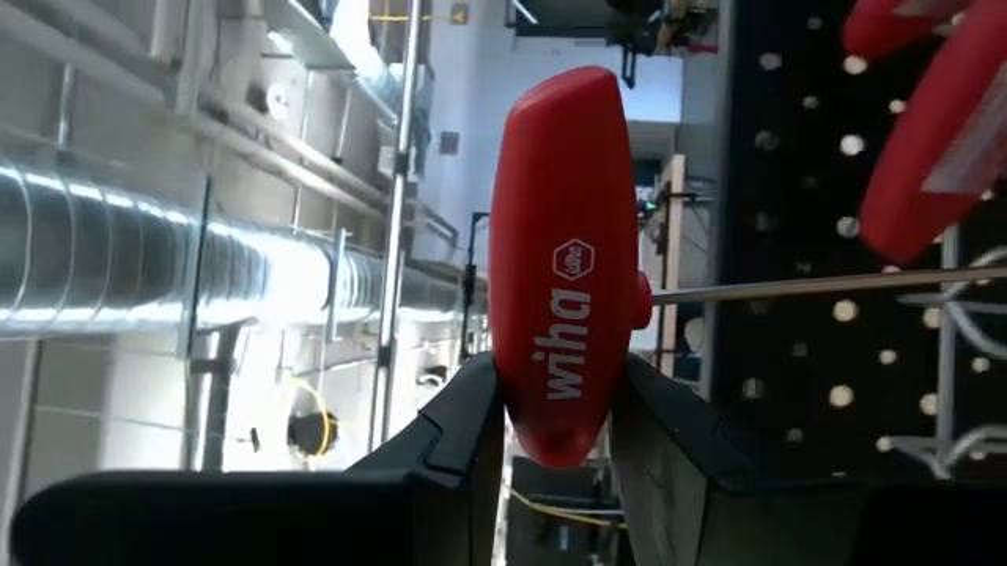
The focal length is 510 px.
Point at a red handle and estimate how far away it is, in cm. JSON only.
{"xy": [564, 308], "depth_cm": 8.7}
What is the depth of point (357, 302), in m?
3.65
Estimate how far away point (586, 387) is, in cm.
9.6
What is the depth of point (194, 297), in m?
2.25
